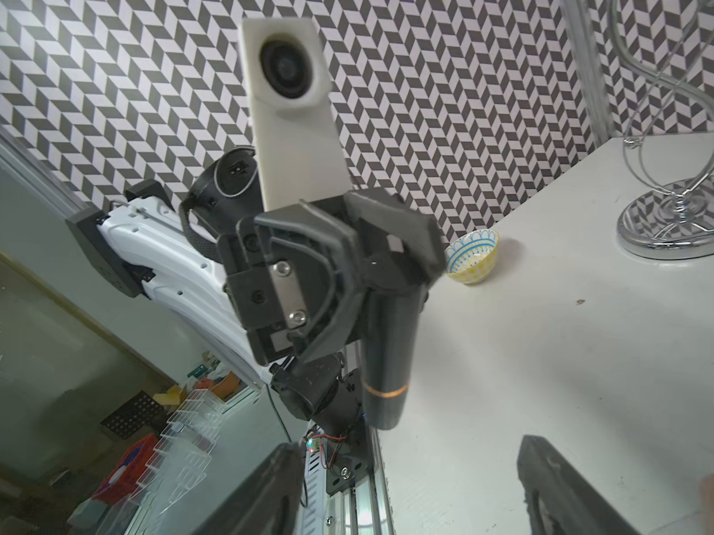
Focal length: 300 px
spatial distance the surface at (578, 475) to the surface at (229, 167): 9.7 inches
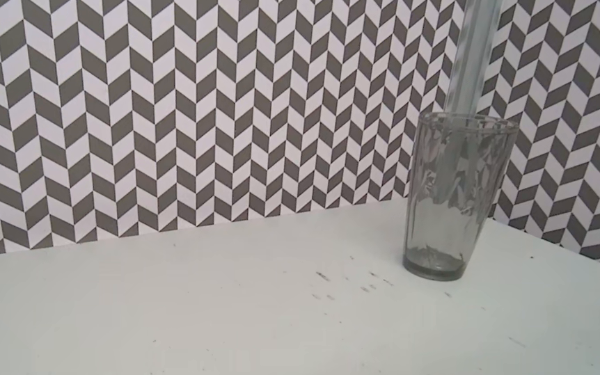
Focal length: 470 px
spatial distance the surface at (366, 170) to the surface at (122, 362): 18.4 inches
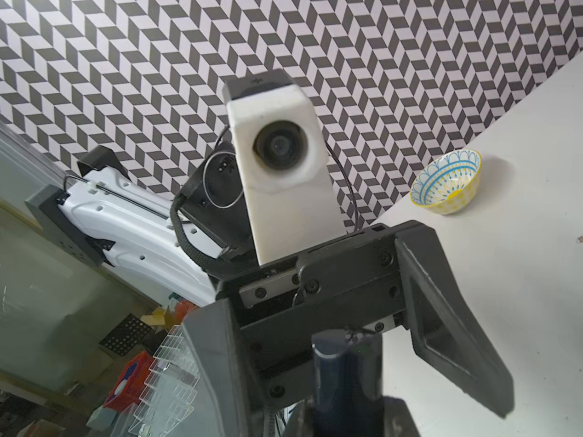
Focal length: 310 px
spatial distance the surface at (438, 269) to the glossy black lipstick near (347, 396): 3.0 inches
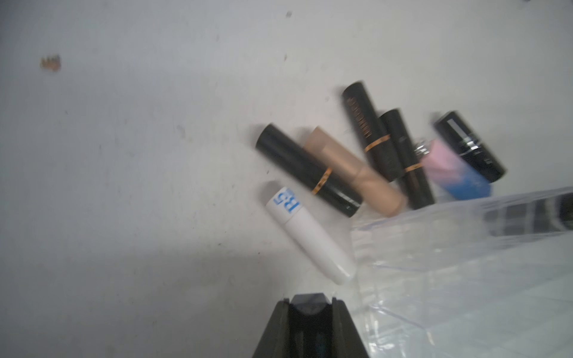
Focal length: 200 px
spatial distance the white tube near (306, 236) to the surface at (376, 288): 2.6 inches
